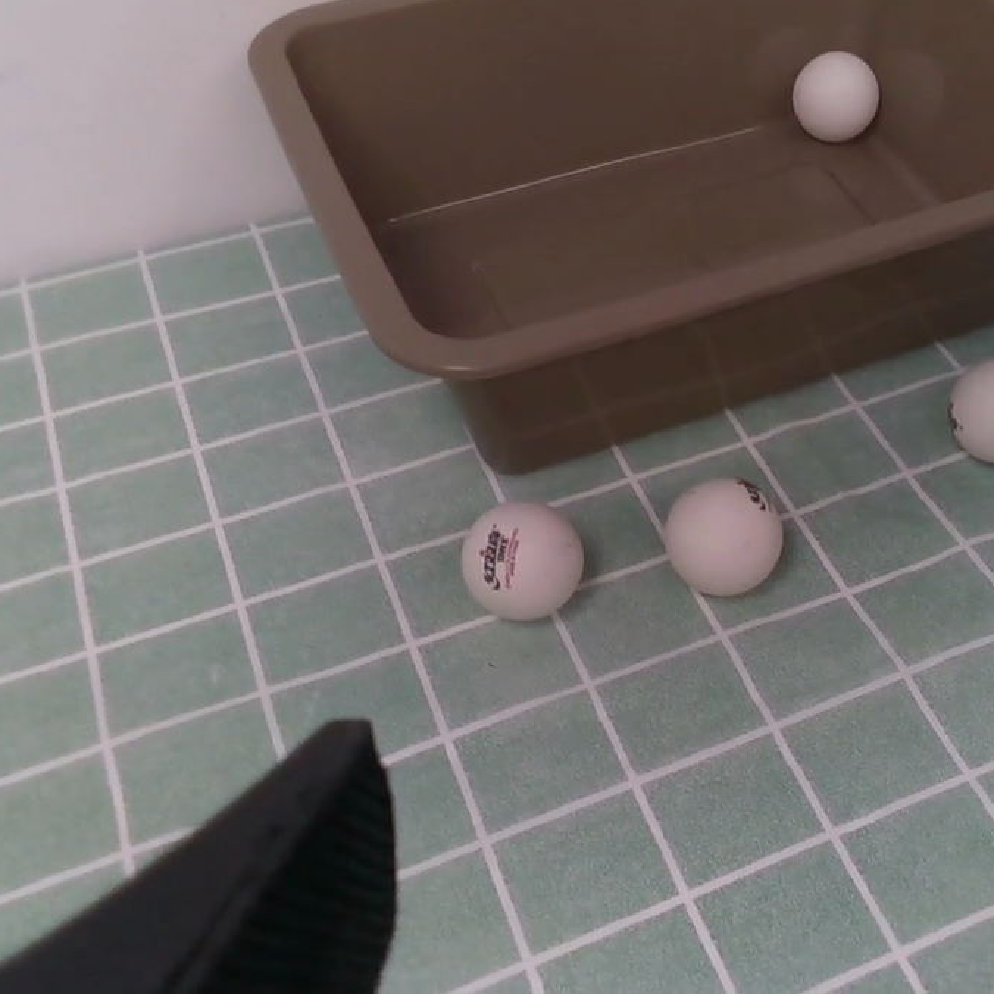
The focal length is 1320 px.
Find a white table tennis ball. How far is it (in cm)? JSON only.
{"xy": [722, 528], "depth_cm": 42.9}
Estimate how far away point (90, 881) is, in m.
0.378
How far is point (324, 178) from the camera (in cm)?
46.0
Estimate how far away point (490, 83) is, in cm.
57.0
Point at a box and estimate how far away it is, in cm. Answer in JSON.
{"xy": [624, 256], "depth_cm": 57.4}
